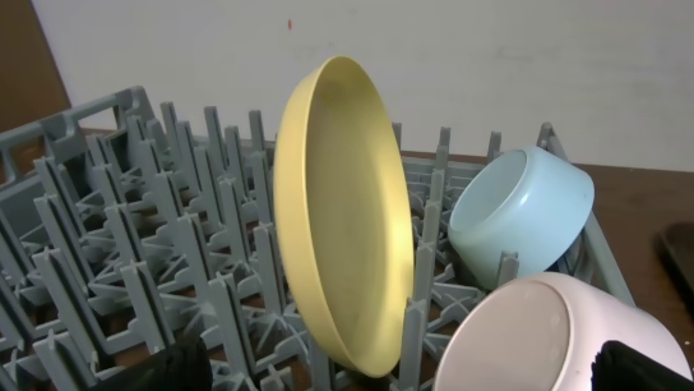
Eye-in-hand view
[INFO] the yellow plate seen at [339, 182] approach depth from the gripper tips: 0.174 m
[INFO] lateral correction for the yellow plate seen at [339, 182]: 0.040 m left
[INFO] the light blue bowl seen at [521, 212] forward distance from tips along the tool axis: 0.176 m
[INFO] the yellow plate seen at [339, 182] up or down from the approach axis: Down
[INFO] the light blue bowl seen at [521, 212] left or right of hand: Right
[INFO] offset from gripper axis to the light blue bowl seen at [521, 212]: 0.078 m right, 0.048 m down
